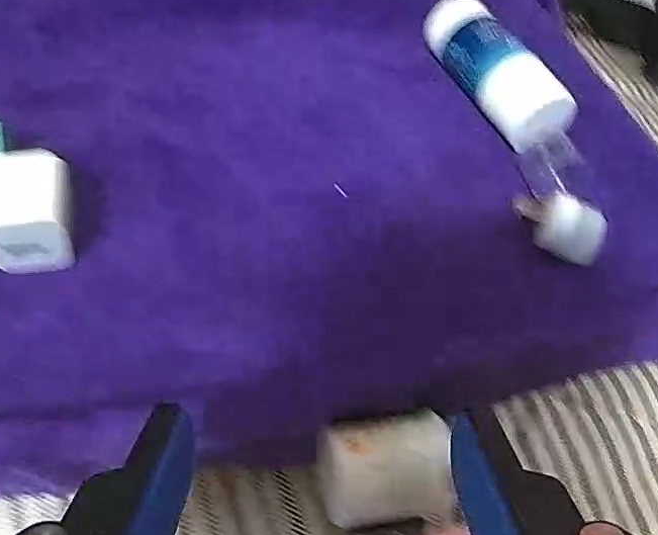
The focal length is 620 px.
Q1. In terms of depth, which comes first from the camera: the purple towel located at 253,216 or the white roll located at 384,469? Answer in a sentence.
A1. The purple towel located at 253,216 and the white roll located at 384,469 differ in depth, and the closer of them is the white roll.

Q2. What's the straight distance from the white bottle located at 500,65 over to the purple towel located at 253,216? Answer in a sentence.
A2. The segment joining the white bottle located at 500,65 and the purple towel located at 253,216 has a length of 12.8 centimeters.

Q3. Is the white charger located at 25,211 more distant from the camera than 8 centimeters? Yes or no?
A3. yes

Q4. Can you estimate how far the white roll located at 384,469 is from the surface at 215,523? Answer in a sentence.
A4. The surface at 215,523 and the white roll located at 384,469 sit about 5.1 centimeters from each other.

Q5. Calculate the distance from the small white plug located at 571,232 to the white charger located at 25,211. Answer in a sentence.
A5. The real-world distance between the small white plug located at 571,232 and the white charger located at 25,211 is approximately 19.0 centimeters.

